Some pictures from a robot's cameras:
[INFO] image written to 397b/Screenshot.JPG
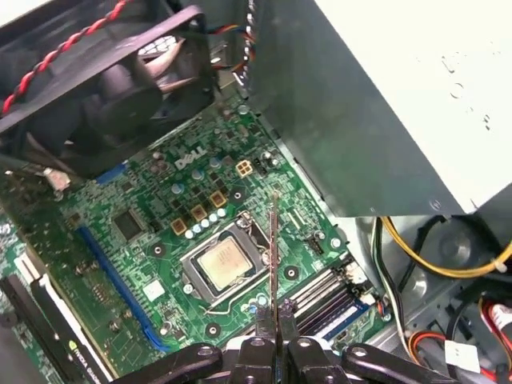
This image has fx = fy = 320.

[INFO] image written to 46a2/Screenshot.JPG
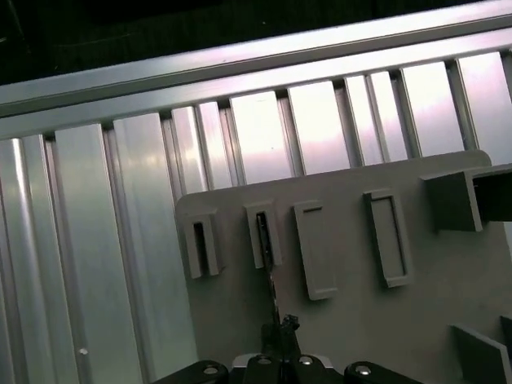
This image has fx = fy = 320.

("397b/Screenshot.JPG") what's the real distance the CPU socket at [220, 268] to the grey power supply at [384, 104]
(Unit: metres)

Somewhere around 0.167 metres.

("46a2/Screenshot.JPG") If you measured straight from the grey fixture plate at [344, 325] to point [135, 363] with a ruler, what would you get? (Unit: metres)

Roughly 0.134 metres in a straight line.

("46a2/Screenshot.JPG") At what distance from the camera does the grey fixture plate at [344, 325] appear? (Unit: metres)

Depth: 0.200 metres.

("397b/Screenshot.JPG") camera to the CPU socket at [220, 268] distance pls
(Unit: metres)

About 0.241 metres from the camera.

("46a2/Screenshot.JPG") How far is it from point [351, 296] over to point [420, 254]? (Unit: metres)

roughly 0.051 metres

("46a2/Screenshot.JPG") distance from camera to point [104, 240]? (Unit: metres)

Depth: 0.205 metres.

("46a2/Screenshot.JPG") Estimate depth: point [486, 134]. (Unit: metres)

About 0.218 metres from the camera.

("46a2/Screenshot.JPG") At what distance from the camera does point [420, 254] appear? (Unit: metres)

The camera is 0.204 metres from point [420, 254].

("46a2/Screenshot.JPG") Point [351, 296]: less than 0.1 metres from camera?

No.

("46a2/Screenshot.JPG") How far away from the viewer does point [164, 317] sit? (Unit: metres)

0.202 metres from the camera.

